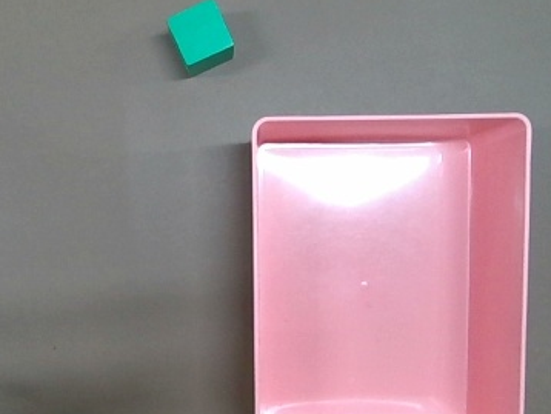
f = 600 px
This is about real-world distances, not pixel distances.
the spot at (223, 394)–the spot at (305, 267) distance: 160 mm
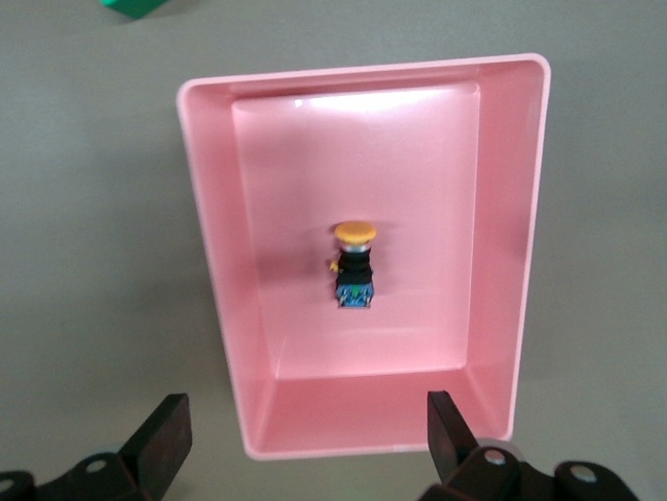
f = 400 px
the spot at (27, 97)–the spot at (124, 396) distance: 326 mm
